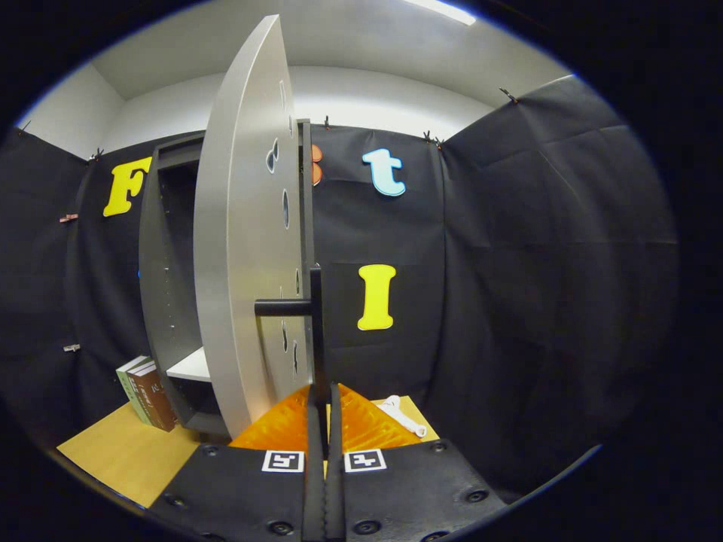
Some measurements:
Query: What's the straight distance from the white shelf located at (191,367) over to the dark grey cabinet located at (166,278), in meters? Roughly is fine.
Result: 0.26 m
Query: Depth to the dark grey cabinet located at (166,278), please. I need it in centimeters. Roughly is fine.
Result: 47 cm
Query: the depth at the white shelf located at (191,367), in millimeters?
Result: 445 mm
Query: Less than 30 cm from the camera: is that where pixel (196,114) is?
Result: no
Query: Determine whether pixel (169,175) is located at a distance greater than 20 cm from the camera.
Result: yes
